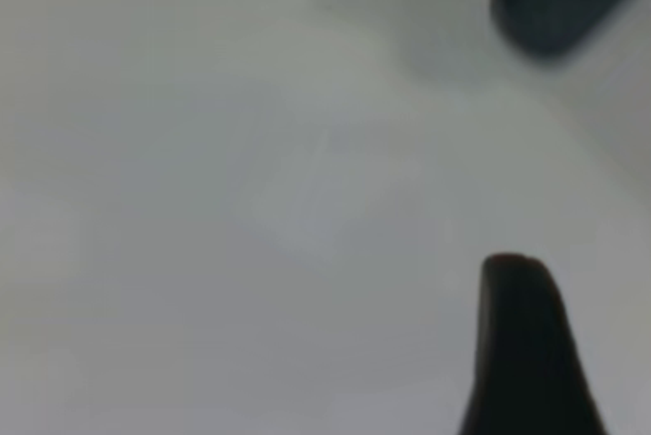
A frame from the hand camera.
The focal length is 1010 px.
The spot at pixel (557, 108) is 0.000 metres above the table.
